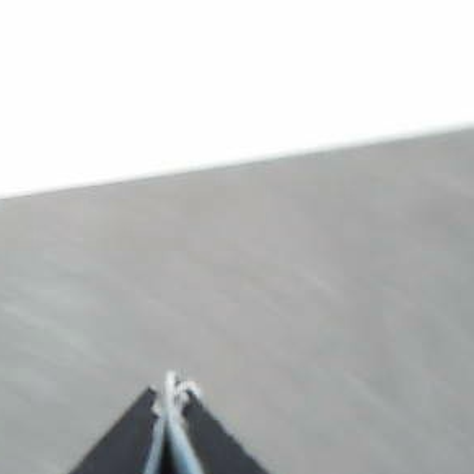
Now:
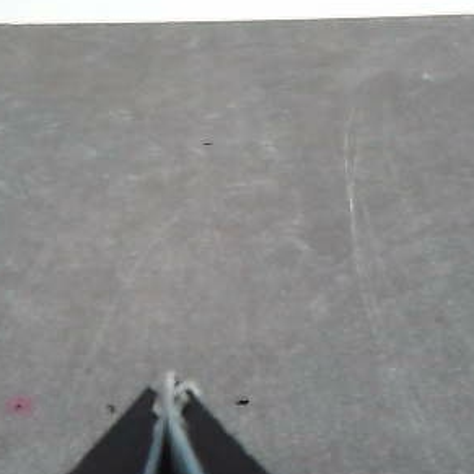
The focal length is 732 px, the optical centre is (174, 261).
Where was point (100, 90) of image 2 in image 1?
[182, 241]
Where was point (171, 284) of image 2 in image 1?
[272, 445]
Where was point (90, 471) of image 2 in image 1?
on the gripper
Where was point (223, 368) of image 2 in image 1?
out of view
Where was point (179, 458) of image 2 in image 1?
on the gripper
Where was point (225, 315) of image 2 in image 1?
out of view
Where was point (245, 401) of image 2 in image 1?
out of view
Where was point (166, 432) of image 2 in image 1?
on the gripper
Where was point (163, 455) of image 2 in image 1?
on the gripper
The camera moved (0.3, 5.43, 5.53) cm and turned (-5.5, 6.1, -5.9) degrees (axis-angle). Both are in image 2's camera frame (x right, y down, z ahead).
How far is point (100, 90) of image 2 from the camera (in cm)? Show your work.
Match in image 1: (182, 241)
Lens distortion: small
Without the rotation = (182, 241) rotated by (5.5, -6.1, 5.9) degrees = (109, 167)
Disparity in y = 167 - 90 = 77 px
Pixels from centre = 167 - 261 = -94 px
Depth = (focal length * move down - pixels from centre * move ahead) / disparity = (732 * 5.43 - (-94) * 5.53) / 77 = (3974.76 - (-519.82)) / 77 = 4494.58 / 77 = 58.4 cm
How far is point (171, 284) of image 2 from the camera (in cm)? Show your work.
Match in image 1: (272, 445)
Lens distortion: small
Without the rotation = (272, 445) rotated by (5.5, -6.1, 5.9) degrees = (177, 376)
Disparity in y = 376 - 284 = 92 px
Pixels from centre = 376 - 261 = 115 px
Depth = (focal length * move down - pixels from centre * move ahead) / disparity = (732 * 5.43 - 115 * 5.53) / 92 = (3974.76 - 635.95) / 92 = 3338.81 / 92 = 36.3 cm
